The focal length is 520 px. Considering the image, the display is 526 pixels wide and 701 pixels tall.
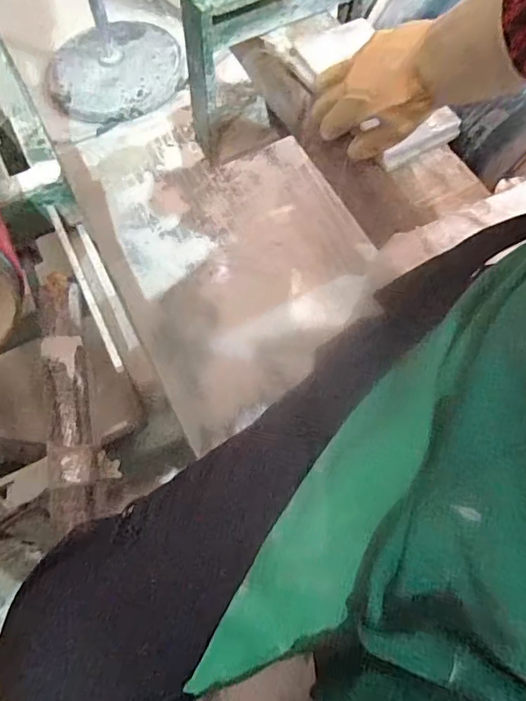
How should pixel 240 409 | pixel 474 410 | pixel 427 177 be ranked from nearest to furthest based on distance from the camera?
pixel 474 410, pixel 427 177, pixel 240 409

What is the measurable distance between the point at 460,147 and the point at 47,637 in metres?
0.607

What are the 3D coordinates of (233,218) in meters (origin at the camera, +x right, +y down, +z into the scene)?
(-0.085, -0.350, 1.336)

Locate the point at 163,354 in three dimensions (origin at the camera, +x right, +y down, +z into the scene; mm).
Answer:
(-239, 1, 1198)

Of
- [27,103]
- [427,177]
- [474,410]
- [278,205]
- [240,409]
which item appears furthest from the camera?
[278,205]

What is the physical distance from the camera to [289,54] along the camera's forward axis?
642 mm

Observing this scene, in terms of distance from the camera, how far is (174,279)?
4.137 feet

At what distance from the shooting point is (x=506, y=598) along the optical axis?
0.885ft

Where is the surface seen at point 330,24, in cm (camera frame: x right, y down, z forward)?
(8.1, -41.8, 66.0)

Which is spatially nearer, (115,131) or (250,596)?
(250,596)

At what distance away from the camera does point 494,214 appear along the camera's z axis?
451 millimetres

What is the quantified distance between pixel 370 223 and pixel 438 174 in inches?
3.69

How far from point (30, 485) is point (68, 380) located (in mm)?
163

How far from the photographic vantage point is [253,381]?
3.856 ft

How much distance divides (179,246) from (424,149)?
809mm

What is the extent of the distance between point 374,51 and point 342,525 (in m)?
0.461

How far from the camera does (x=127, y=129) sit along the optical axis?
1.447 m

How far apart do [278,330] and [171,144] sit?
24.82 inches

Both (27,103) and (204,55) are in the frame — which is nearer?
(204,55)

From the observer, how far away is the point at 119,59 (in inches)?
57.40

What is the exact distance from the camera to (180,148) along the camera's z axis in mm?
1412

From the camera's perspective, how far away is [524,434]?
0.885ft

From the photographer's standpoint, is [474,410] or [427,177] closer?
[474,410]
